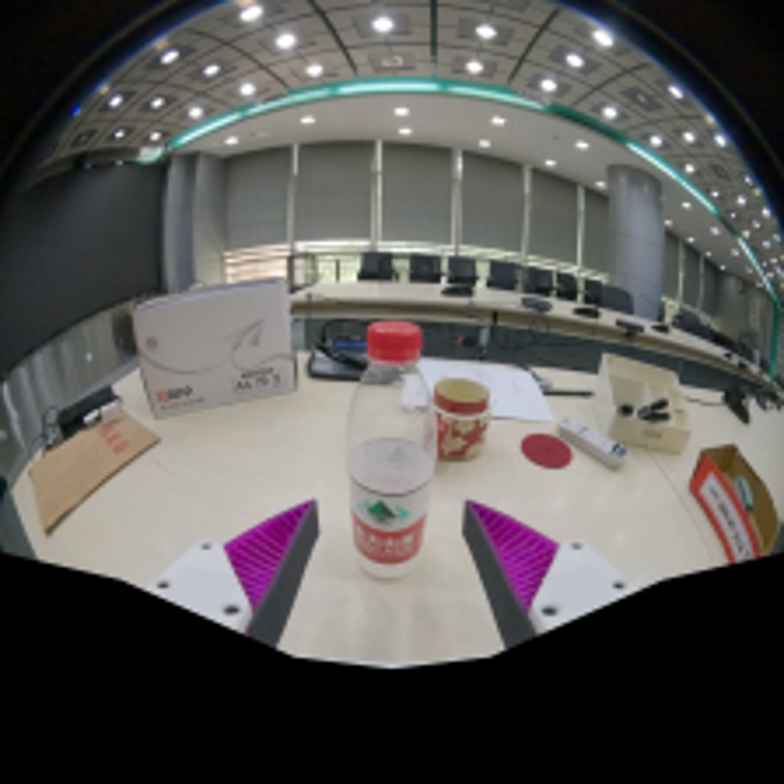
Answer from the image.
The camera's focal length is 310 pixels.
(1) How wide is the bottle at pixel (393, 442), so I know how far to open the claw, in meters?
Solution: 0.057 m
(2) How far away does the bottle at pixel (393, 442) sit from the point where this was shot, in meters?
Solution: 0.182 m
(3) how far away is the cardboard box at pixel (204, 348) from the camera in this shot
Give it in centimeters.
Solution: 46.7 cm
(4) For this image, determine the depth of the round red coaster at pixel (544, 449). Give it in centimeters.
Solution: 43.6 cm
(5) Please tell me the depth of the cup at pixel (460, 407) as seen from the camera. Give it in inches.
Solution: 15.2 in
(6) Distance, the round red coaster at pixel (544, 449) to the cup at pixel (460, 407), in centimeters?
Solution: 17.6 cm
